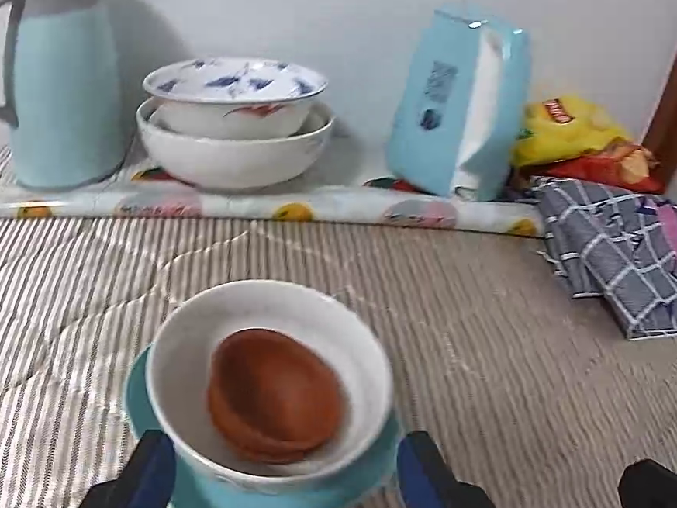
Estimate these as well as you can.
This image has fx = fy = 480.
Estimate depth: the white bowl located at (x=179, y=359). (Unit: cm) The depth of the white bowl located at (x=179, y=359) is 24.1 cm.
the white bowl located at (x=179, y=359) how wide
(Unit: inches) The white bowl located at (x=179, y=359) is roughly 4.8 in across.
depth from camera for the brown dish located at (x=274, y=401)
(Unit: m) The brown dish located at (x=274, y=401) is at a depth of 0.255 m.
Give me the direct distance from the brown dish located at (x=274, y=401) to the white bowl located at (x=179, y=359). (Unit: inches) Measured point to point, the brown dish located at (x=274, y=401) and the white bowl located at (x=179, y=359) are 2.2 in apart.
